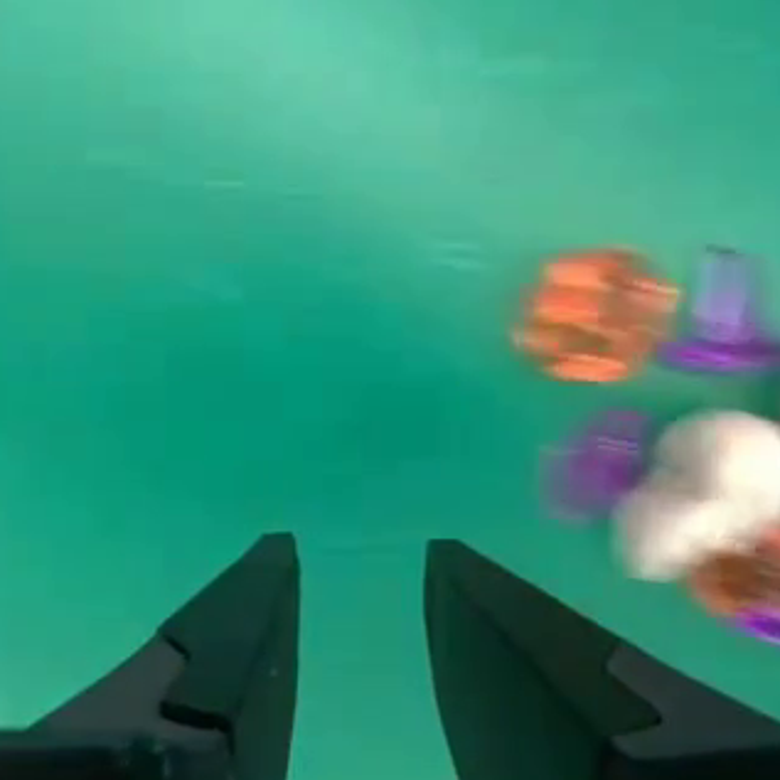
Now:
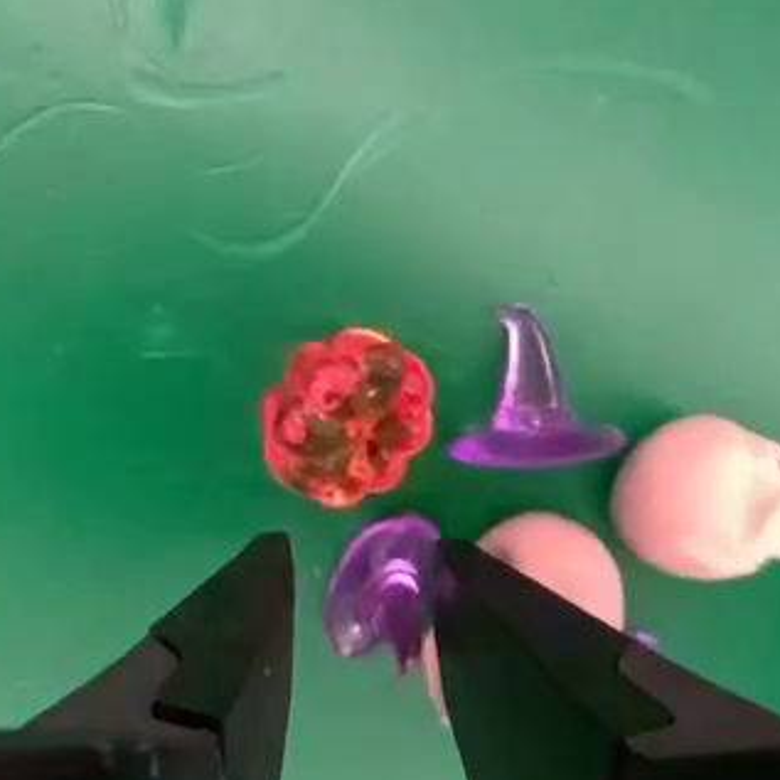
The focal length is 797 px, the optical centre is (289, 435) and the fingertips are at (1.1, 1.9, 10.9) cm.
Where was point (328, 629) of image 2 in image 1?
[551, 494]
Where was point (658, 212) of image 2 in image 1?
out of view
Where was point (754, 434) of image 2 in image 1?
out of view
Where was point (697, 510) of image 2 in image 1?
out of view
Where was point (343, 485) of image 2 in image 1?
[581, 368]
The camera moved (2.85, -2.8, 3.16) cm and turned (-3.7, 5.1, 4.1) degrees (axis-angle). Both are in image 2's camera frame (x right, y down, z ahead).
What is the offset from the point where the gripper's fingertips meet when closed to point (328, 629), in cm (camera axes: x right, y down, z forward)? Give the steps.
In image 1: (551, 494)
Lens distortion: small
Without the rotation = (551, 494) rotated by (3.7, -5.1, -4.1) degrees = (476, 426)
Parallax in y = 426 - 629 = -203 px
Pixels from centre = 426 - 435 = -9 px
Depth = (focal length * move down - pixels from centre * move ahead) / parallax = (797 * (-2.8) - (-9) * 3.16) / (-203) = (-2231.6 - (-28.44)) / (-203) = -2203.16 / (-203) = 10.9 cm
Right of the camera = (x - centre x) * depth / focal length = (328 - 289) * 10.9 / 797 = 0.5 cm
Down from the camera = (y - centre y) * depth / focal length = (629 - 435) * 10.9 / 797 = 2.7 cm
From the fingertips = (right, down, depth) - fingertips = (0.5, 2.7, 10.9) - (1.1, 1.9, 10.9) = (-0.6, 0.8, 0.0) cm
Is that point where the fingertips would close? yes
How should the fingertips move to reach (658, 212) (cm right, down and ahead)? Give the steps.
In image 1: out of view, so can't triangulate
Depth by eye ≈ 9.8 cm
Right of the camera = (x - centre x) * depth / focal length = (658 - 289) * 9.8 / 797 = 4.5 cm
Down from the camera = (y - centre y) * depth / focal length = (212 - 435) * 9.8 / 797 = -2.7 cm
From the fingertips = (right, down, depth) - fingertips = (4.5, -2.7, 9.8) - (1.1, 1.9, 10.9) = (3.4, -4.6, -1.1) cm
Is that point where the fingertips would close? no
